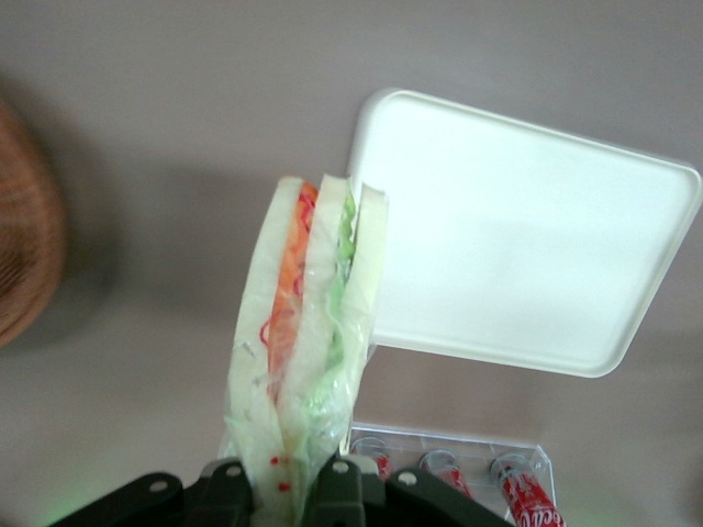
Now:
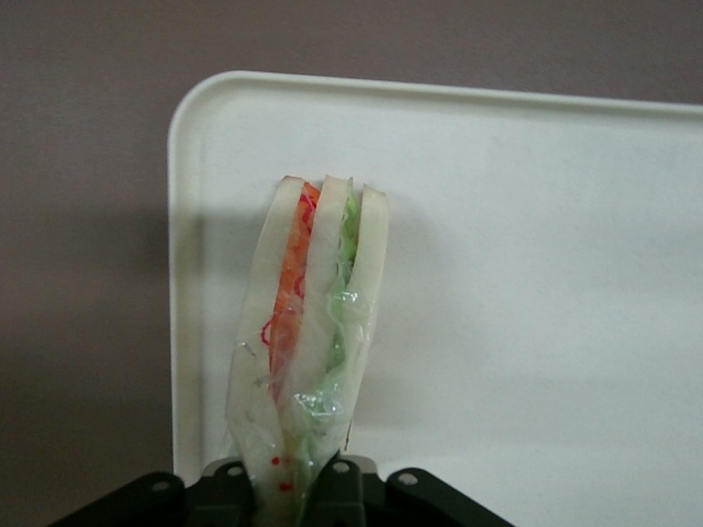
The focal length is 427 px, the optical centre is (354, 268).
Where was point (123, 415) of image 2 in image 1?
hidden
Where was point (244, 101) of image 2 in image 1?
[402, 104]
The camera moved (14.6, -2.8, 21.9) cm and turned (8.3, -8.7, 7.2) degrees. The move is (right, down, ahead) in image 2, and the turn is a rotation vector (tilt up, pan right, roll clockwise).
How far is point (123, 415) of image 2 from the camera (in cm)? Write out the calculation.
In image 1: hidden, so can't triangulate
Depth ≈ 23.8 cm
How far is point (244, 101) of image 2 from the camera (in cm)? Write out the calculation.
In image 1: (402, 104)
Lens distortion: small
Corrected for the turn = (402, 104) rotated by (-8.3, 8.7, -7.2) degrees = (449, 160)
Shift in x = 449 − 244 = 205 px
Pixels from centre = 449 − 354 = 95 px
Depth = (focal length × move right − pixels from centre × move ahead) / shift = (427 × 14.6 − 95 × 21.9) / 205 = (6234.2 − 2080.5) / 205 = 4153.7 / 205 = 20.3 cm
